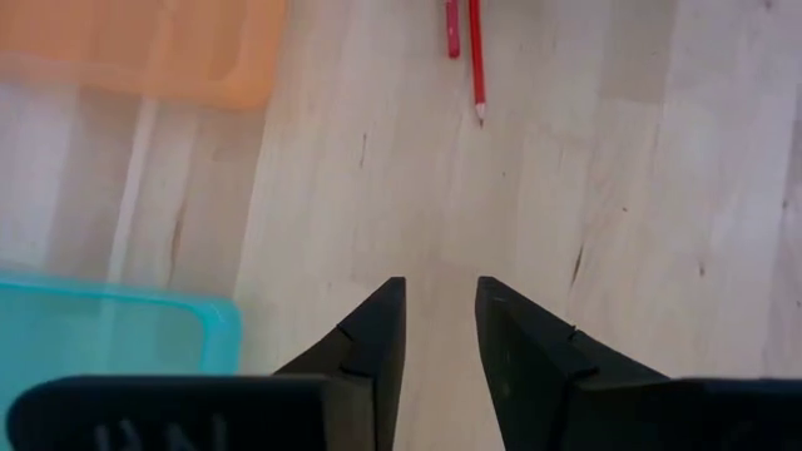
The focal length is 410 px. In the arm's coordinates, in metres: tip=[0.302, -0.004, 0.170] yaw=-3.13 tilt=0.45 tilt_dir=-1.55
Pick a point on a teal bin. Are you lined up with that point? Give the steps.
Teal bin: pixel (82, 327)
Going straight down, the gripper lands at: (421, 282)
Offset right in the picture: about -0.245 m
Offset up in the picture: about -0.032 m
Picture right, in the arm's axes = (cos(yaw), sin(yaw)) = (cos(-3.13), sin(-3.13)) = (-1.000, -0.012)
Picture up, in the arm's axes = (-sin(yaw), cos(yaw)) = (0.012, -1.000)
Move = offset right * picture right + offset up * picture up = -0.245 * (-1.000, -0.012) + (-0.032) * (0.012, -1.000) = (0.245, 0.035) m
New position = tip + move = (0.302, -0.004) + (0.245, 0.035) = (0.547, 0.031) m
Length of the move = sqrt(0.245^2 + 0.035^2) = 0.247 m
Lined up (within 0.02 m)? 0.247 >= 0.02, so no
